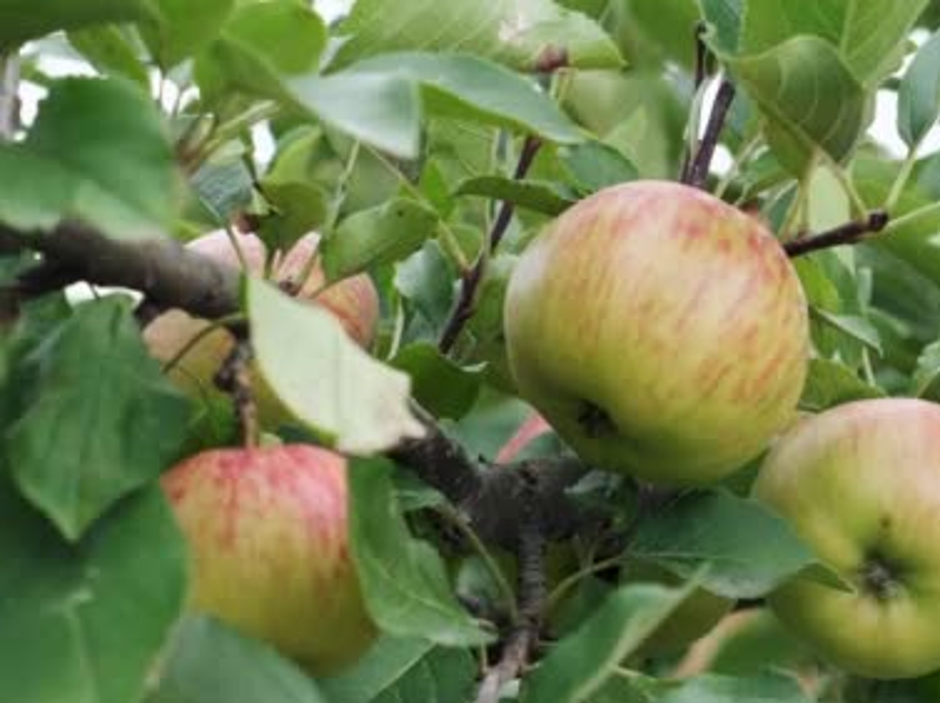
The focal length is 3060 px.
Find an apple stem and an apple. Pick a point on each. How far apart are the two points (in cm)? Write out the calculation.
Apple stem: pixel (240, 390), depth ~ 70.7 cm
Apple: pixel (659, 332), depth ~ 73.1 cm
Gap across the image ~ 9.7 cm
Depth gap = 73.1 - 70.7 = 2.4 cm
Straight-line distance = sqrt(gap across the image**2 + depth gap**2) = sqrt(9.7**2 + 2.4**2) = 10.0 cm
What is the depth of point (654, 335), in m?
0.73
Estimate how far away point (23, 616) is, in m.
0.61
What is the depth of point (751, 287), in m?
0.74
